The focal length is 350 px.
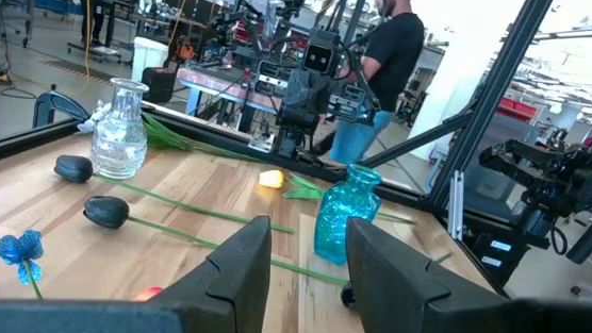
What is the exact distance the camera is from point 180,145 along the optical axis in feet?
2.214

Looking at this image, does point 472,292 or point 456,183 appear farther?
point 456,183

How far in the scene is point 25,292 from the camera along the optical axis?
26.9 cm

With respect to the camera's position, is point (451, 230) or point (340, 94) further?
point (451, 230)

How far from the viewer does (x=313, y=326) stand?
0.346 metres

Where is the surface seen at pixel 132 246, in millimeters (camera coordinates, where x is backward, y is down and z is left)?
(-367, 87, 179)

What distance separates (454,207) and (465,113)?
0.202 m

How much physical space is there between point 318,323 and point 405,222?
0.398 m

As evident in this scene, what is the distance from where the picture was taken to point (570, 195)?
0.778 m

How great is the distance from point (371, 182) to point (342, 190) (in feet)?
0.124

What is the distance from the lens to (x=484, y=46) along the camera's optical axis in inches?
160.02

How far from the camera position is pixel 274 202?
0.593 metres

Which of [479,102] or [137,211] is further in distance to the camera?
[479,102]

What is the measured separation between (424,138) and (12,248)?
0.715 m

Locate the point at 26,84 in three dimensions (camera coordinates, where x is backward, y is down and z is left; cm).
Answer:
(-327.3, -81.0, 266.5)

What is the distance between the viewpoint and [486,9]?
4.028 meters

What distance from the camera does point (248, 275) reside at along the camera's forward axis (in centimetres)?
6.7

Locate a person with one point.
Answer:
(380, 53)
